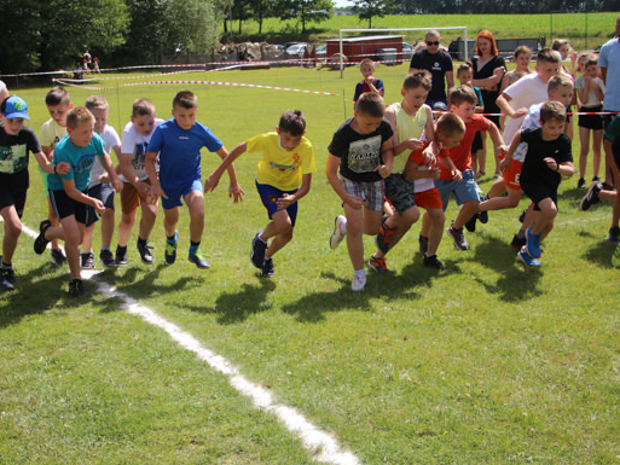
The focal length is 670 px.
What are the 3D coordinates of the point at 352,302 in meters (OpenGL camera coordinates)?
(0.39, -0.64, -6.09)

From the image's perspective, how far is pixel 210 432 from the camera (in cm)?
404

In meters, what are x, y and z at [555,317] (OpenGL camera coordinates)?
(2.07, -0.71, -5.61)

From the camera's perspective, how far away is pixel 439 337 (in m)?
5.26

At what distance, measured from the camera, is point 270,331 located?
5482 mm

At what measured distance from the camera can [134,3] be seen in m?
55.2

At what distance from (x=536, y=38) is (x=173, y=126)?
50.1 m

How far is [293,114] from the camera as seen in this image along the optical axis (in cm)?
638

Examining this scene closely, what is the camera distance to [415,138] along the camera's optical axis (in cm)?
681

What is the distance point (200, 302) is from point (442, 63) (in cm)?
618

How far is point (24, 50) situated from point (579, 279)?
46014mm

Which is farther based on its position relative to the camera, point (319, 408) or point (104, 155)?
point (104, 155)

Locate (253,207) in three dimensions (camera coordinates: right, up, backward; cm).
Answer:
(-86, 39, -1016)

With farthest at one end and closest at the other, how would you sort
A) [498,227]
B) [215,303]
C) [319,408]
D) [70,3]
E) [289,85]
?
1. [70,3]
2. [289,85]
3. [498,227]
4. [215,303]
5. [319,408]

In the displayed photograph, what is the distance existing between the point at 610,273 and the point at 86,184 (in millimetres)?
5351

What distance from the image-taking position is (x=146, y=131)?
23.9ft

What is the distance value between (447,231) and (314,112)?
46.9ft

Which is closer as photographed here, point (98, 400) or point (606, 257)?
point (98, 400)

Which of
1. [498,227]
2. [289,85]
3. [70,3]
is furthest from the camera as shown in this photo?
[70,3]

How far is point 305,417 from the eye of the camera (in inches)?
165

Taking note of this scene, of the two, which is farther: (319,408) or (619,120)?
(619,120)

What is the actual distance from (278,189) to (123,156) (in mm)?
1721

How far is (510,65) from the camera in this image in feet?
118
